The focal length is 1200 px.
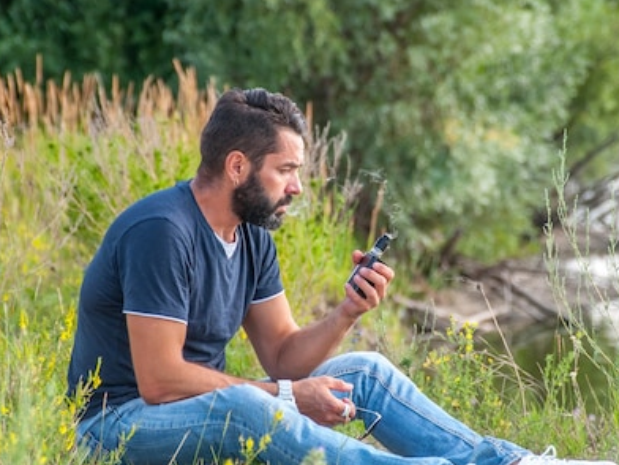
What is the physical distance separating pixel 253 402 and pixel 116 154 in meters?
3.29

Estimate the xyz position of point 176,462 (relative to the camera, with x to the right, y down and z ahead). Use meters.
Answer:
(-0.39, 0.68, 3.54)

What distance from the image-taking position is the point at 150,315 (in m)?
3.32

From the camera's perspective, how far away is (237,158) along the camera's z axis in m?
3.58

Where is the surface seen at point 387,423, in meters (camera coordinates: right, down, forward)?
(0.24, 0.59, 3.74)

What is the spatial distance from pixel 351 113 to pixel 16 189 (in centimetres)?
547

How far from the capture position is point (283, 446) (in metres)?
3.35

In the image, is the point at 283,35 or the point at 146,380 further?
the point at 283,35

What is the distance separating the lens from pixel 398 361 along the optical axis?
16.1ft

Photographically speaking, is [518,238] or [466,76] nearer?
[466,76]

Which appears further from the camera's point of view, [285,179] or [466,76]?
[466,76]

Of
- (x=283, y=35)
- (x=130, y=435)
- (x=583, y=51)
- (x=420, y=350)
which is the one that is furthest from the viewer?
(x=583, y=51)

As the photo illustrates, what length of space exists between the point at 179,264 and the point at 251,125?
49 cm

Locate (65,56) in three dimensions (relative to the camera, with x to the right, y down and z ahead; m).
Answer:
(-2.81, -2.03, 13.91)

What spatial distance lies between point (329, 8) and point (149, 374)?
29.7 feet

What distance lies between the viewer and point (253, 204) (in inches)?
140

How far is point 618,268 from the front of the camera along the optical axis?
3.77m

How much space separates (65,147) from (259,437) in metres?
3.62

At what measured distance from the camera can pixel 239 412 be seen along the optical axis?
3388mm

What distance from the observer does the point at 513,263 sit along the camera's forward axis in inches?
496

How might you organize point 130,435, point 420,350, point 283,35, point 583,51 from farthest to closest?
point 583,51, point 283,35, point 420,350, point 130,435

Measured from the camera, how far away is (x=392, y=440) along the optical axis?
3729 mm

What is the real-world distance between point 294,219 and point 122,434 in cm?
300
